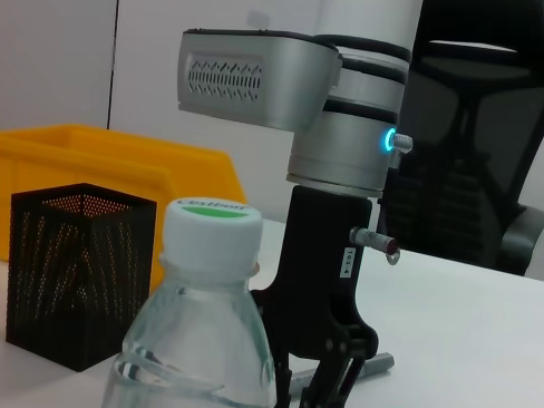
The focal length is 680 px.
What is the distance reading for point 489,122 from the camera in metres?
1.742

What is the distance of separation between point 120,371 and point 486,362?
43.0 cm

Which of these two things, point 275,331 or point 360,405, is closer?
point 275,331

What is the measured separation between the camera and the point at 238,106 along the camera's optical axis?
1.080 ft

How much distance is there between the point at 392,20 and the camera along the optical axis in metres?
0.345

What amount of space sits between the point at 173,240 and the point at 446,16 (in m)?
1.703

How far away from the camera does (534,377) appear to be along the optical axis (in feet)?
1.811

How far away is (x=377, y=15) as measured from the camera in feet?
1.123

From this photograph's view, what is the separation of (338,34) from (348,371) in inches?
7.28

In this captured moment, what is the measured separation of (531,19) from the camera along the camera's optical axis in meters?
1.655

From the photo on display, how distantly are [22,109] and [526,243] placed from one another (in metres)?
0.969

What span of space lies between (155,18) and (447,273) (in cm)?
52.1

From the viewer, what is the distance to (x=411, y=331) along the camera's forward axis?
0.608 m

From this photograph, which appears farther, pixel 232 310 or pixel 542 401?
pixel 542 401

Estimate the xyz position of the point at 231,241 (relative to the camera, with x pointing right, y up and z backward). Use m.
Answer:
(-0.012, -0.011, -0.204)

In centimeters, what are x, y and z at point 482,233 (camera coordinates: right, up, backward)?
(52.6, -7.4, -170.8)

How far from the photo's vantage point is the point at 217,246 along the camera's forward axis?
203 millimetres

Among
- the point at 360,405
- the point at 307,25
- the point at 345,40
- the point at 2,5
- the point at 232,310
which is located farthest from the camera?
the point at 307,25

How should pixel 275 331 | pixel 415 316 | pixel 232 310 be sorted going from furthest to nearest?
1. pixel 415 316
2. pixel 275 331
3. pixel 232 310

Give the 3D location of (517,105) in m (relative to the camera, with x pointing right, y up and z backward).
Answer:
(0.612, 0.246, -1.710)

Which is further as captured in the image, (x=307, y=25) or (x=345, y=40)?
(x=307, y=25)

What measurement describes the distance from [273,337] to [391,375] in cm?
17.3

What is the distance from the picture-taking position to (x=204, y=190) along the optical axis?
68.9cm
